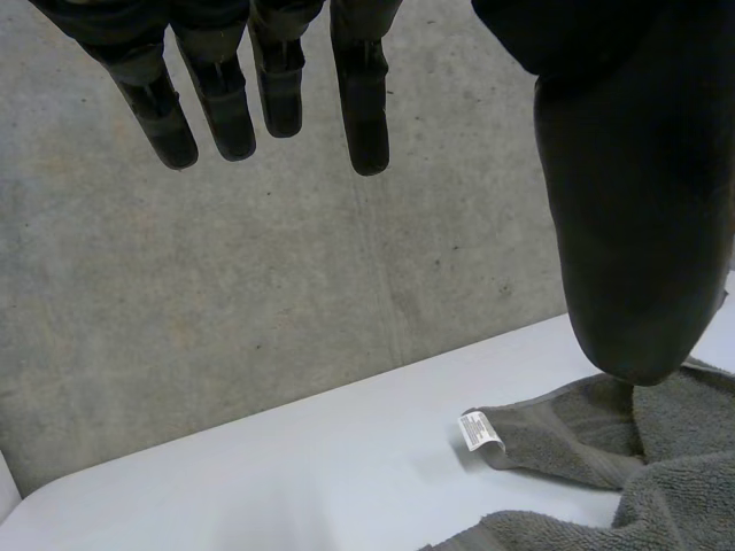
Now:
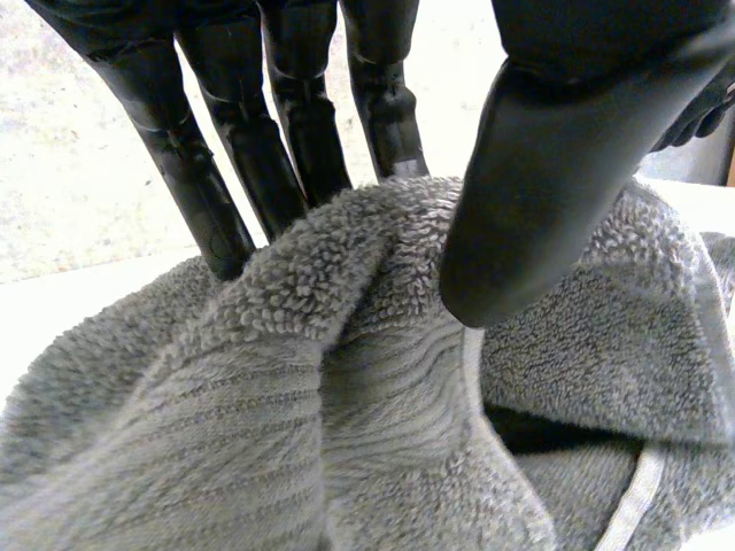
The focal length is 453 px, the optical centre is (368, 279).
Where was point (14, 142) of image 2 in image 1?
[154, 330]
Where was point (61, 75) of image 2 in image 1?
[188, 271]
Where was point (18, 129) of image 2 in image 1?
[158, 319]
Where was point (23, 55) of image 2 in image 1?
[161, 262]
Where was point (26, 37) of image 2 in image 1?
[164, 247]
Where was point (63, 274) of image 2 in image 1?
[192, 437]
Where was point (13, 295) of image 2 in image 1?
[153, 465]
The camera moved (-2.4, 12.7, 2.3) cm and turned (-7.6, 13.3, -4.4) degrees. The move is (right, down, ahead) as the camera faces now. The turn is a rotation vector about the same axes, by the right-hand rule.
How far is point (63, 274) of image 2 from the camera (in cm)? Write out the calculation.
Same point in image 1: (192, 437)
Lens distortion: small
With the camera's turn undone = (192, 437) rotated by (7.6, -13.3, 4.4) degrees = (55, 369)
Shift in y = 369 - 274 = 95 px
Pixels from centre = 369 - 279 = 90 px
Depth = (focal length * move down - pixels from centre * move ahead) / shift = (453 * 12.7 - 90 * 2.3) / 95 = (5753.1 - 207) / 95 = 5546.1 / 95 = 58.4 cm
